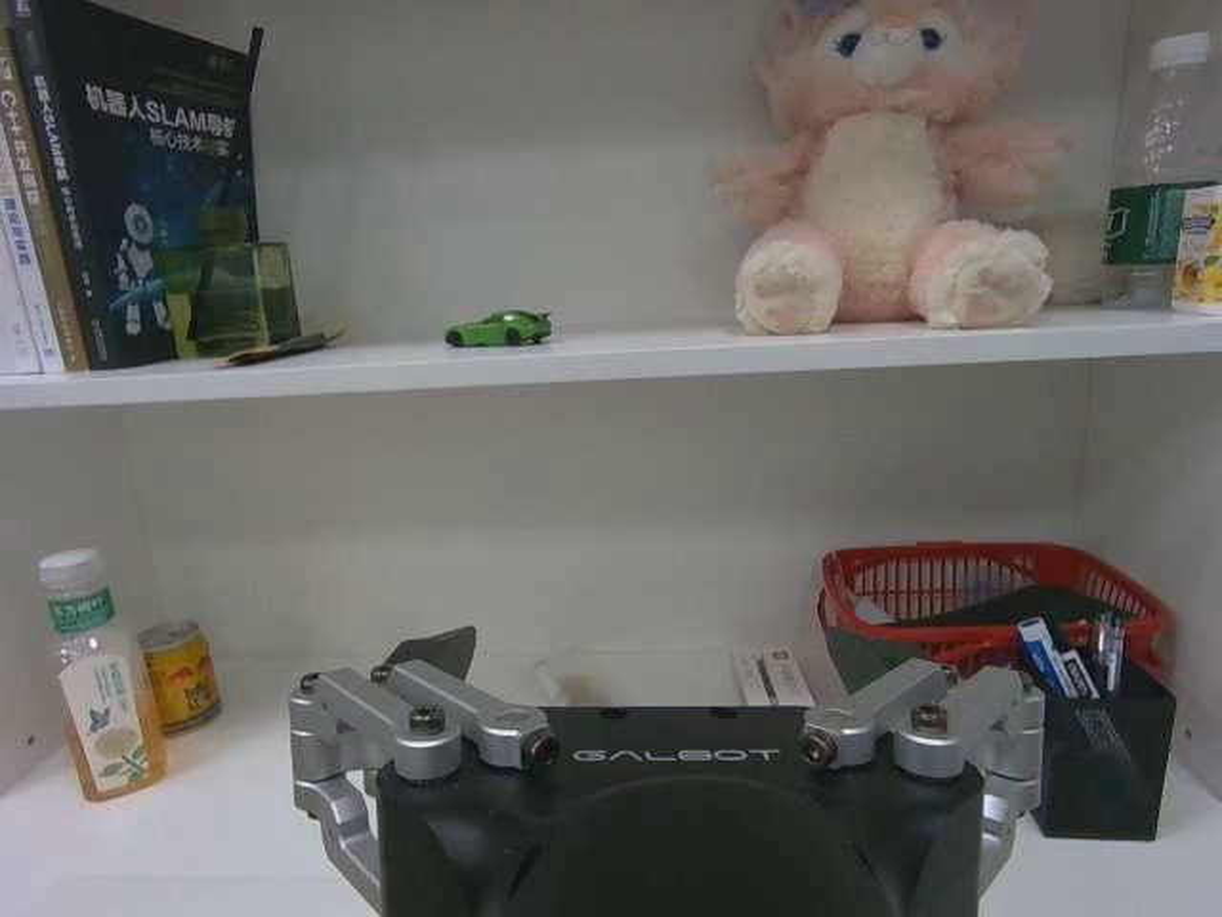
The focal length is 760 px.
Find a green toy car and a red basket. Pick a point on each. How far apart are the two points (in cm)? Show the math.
Green toy car: pixel (506, 329), depth ≈ 54.3 cm
Red basket: pixel (913, 581), depth ≈ 74.2 cm
Difference in the image plane ≈ 42.9 cm
Depth difference = 74.2 − 54.3 = 19.9 cm
Straight-line distance = √(difference in the image plane² + depth difference²) = √(42.9² + 19.9²) = 47.3 cm
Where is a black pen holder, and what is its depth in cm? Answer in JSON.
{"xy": [1104, 746], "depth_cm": 49.5}
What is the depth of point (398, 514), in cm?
77.7
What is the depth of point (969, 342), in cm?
46.0
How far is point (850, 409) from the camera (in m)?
0.714
